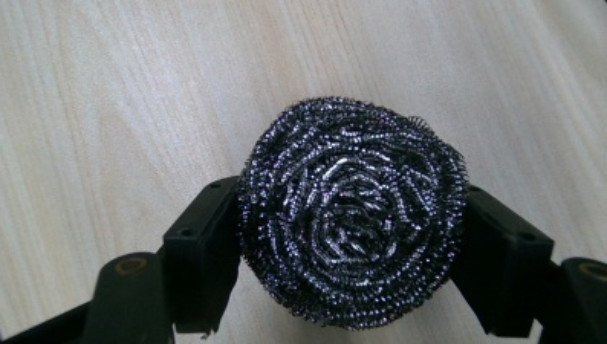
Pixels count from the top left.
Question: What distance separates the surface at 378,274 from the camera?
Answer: 6.3 cm

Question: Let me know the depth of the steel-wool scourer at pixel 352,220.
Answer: 6.3 cm

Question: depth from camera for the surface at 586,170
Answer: 10.9 cm

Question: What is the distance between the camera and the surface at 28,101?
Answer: 11.8 cm

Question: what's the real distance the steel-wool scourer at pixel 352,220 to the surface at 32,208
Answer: 11.9 cm

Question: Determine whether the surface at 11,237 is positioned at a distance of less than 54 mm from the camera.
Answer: no

